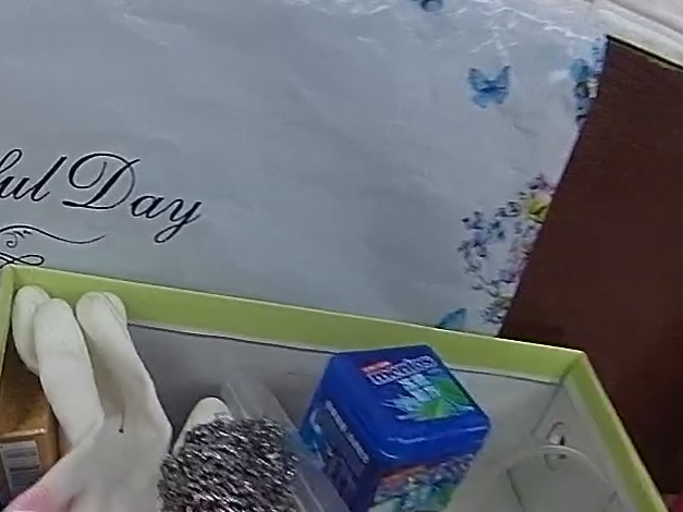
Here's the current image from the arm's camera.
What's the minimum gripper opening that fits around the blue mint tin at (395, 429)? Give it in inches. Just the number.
2.5
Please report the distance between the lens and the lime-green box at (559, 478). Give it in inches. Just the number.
14.8
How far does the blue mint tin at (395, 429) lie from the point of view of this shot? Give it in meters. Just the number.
0.293
